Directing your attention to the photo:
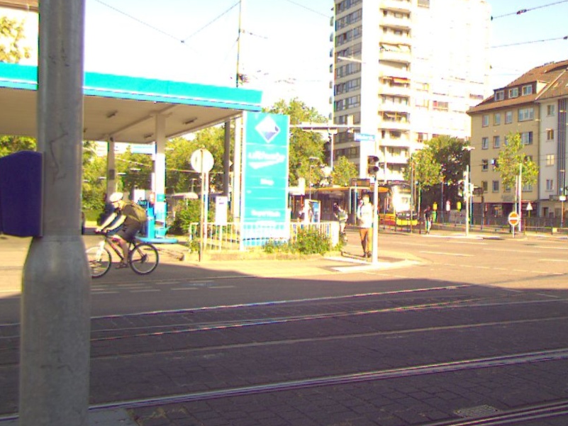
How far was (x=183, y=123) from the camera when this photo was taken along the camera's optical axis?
31.5 metres

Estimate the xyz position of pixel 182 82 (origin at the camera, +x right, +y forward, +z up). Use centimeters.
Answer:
(-326, 2333, 410)

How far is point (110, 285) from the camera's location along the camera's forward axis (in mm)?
12750

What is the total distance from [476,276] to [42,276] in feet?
28.1

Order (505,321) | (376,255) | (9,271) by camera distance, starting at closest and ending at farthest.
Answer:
1. (505,321)
2. (9,271)
3. (376,255)

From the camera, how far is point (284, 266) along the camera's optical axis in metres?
16.5

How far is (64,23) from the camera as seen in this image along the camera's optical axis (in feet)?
5.80

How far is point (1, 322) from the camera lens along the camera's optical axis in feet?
27.0

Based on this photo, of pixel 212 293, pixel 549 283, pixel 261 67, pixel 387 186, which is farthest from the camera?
pixel 387 186

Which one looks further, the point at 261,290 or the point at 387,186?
the point at 387,186

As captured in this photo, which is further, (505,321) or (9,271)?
(9,271)

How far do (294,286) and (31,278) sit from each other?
5.63 m

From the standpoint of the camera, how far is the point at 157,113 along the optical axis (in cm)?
2610

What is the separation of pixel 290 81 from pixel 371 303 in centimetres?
2455

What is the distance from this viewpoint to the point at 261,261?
1726 cm

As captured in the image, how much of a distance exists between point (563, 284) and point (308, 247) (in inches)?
348

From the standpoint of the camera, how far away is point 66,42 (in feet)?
5.72

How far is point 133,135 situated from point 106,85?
52.1 ft

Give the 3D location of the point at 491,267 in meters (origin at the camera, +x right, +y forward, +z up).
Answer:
(4.81, 15.71, -1.22)

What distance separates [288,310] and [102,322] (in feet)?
7.37

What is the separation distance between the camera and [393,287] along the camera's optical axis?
1154cm

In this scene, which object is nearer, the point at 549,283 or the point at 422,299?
the point at 422,299

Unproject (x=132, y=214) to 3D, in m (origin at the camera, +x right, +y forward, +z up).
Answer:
(-3.18, 15.39, -0.03)
